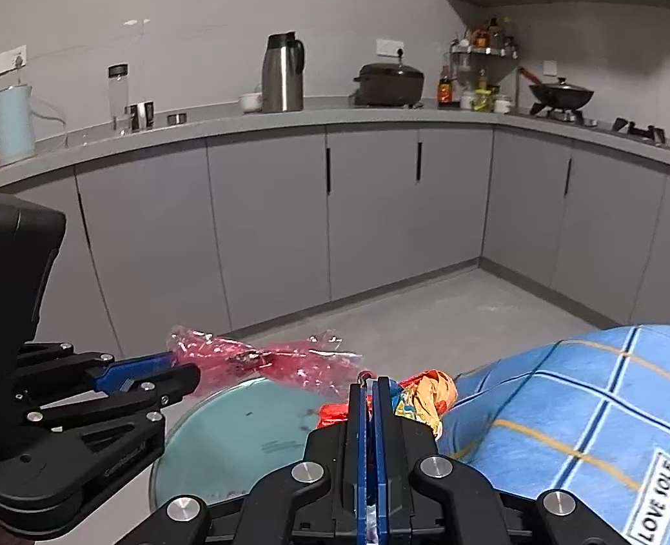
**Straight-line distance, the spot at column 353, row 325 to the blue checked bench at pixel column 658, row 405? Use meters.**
1.28 m.

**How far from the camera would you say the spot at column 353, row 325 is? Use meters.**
1.52 m.

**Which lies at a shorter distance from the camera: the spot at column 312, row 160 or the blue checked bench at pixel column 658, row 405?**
The blue checked bench at pixel column 658, row 405.

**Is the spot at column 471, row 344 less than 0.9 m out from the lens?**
No.

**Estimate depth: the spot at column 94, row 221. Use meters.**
0.98 m.

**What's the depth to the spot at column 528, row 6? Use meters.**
1.71 m.

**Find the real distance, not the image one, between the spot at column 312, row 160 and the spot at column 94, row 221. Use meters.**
0.70 m.

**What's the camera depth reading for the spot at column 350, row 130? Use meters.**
1.29 m.

